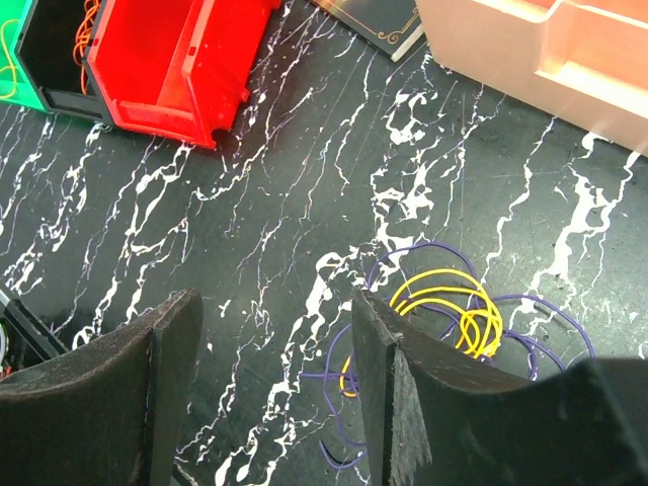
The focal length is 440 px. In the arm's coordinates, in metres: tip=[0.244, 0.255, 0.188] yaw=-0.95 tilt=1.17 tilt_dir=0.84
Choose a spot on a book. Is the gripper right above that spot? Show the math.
Book: pixel (392, 37)
Spot straight below the gripper: (400, 326)
Gap right in the picture ≈ 0.014 m
Gap up in the picture ≈ 0.212 m
Picture right, in the arm's axes = (cos(yaw), sin(yaw)) = (cos(-0.95), sin(-0.95)) = (0.582, -0.813)
Picture up, in the arm's axes = (-sin(yaw), cos(yaw)) = (0.813, 0.582)
Move = gap right × picture right + gap up × picture up = 0.014 × (0.582, -0.813) + 0.212 × (0.813, 0.582) = (0.181, 0.112) m
Target = tip + move = (0.244, 0.255) + (0.181, 0.112) = (0.425, 0.367) m
Length of the move = √(0.181² + 0.112²) = 0.213 m
Lined up (within 0.02 m)? 0.213 ≥ 0.02, so no
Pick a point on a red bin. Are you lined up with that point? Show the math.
Red bin: pixel (171, 53)
Spot straight below the gripper: (400, 326)
Gap right in the picture ≈ -0.204 m
Gap up in the picture ≈ 0.276 m
Picture right, in the arm's axes = (cos(yaw), sin(yaw)) = (cos(-0.95), sin(-0.95)) = (0.582, -0.813)
Picture up, in the arm's axes = (-sin(yaw), cos(yaw)) = (0.813, 0.582)
Move = gap right × picture right + gap up × picture up = -0.204 × (0.582, -0.813) + 0.276 × (0.813, 0.582) = (0.106, 0.326) m
Target = tip + move = (0.244, 0.255) + (0.106, 0.326) = (0.350, 0.581) m
Length of the move = √(0.106² + 0.326²) = 0.343 m
Lined up (within 0.02 m)? 0.343 ≥ 0.02, so no
